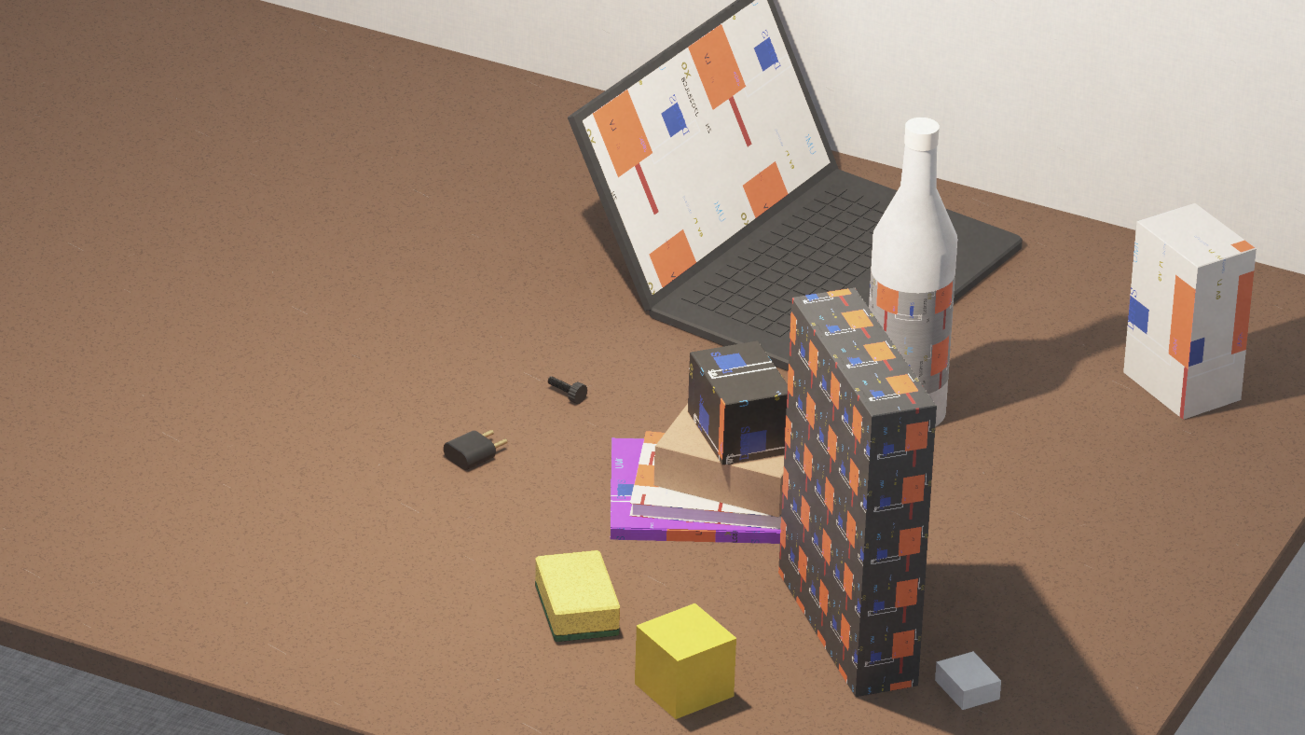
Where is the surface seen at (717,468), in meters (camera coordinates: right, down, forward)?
(0.057, 0.089, 4.827)

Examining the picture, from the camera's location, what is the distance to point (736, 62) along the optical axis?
5.273m

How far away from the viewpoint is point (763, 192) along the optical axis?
17.330 feet

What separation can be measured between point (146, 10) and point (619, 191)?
0.724 m

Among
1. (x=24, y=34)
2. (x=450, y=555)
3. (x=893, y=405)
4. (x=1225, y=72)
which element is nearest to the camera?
(x=893, y=405)

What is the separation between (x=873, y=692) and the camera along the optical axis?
183.22 inches

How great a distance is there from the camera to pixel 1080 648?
471.9cm

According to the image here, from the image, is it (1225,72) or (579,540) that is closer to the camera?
(579,540)

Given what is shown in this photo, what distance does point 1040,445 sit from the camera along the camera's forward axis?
4.986 meters

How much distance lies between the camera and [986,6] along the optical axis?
207.11 inches

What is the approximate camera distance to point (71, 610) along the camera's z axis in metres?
4.726

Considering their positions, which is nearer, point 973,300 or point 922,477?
point 922,477

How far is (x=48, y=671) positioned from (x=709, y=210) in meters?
1.088

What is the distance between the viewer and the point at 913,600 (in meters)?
4.614

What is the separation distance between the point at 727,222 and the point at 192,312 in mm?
520

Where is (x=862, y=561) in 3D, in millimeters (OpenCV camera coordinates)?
(175, 161, 4576)

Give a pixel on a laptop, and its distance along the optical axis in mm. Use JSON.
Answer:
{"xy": [739, 187], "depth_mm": 5256}

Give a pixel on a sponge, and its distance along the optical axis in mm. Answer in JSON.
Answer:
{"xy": [577, 596], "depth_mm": 4710}

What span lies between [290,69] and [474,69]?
0.186 metres
